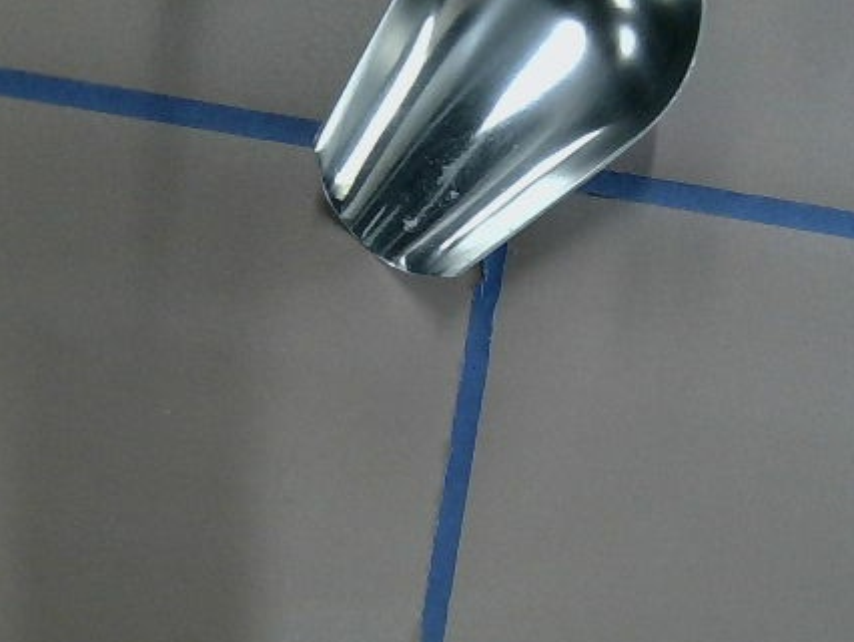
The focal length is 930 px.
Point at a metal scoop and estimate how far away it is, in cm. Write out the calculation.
Location: (526, 55)
Edge pixels: (387, 14), (624, 149)
Size in the image = √((624 − 387)² + (149 − 14)²) = 273 px
Real size ≈ 9.3 cm
Distance from the camera = focal length × real size / size in the image = 930 × 9.3 / 273 = 31.7 cm
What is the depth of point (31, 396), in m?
0.35
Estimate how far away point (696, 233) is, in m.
0.35
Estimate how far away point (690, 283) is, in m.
0.36
